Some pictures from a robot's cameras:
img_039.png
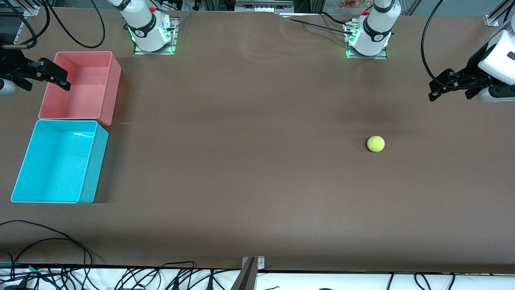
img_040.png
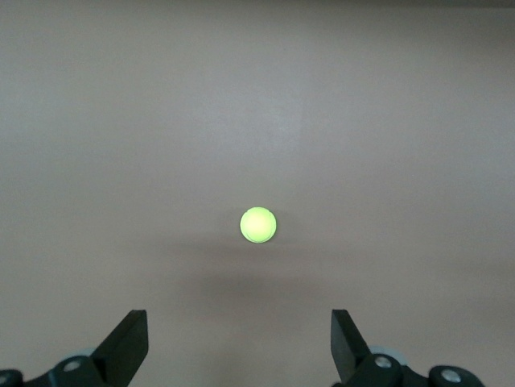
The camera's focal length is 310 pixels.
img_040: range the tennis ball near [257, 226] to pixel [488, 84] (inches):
19.8
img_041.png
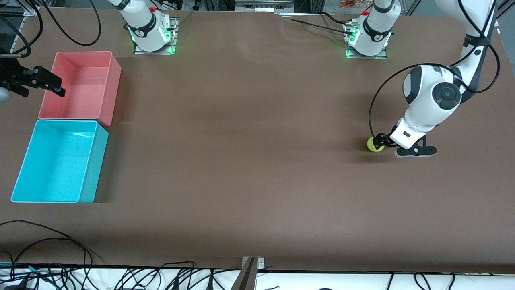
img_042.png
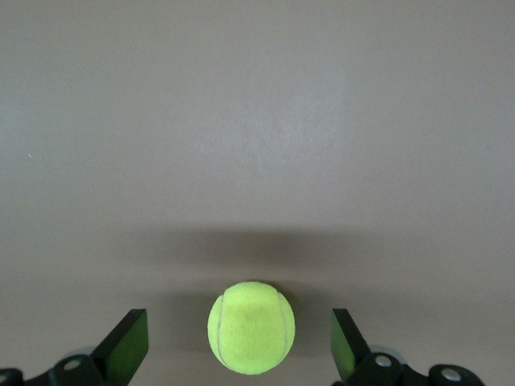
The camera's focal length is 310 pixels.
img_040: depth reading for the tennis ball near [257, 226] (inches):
22.0
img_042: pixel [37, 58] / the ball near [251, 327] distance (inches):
11.1
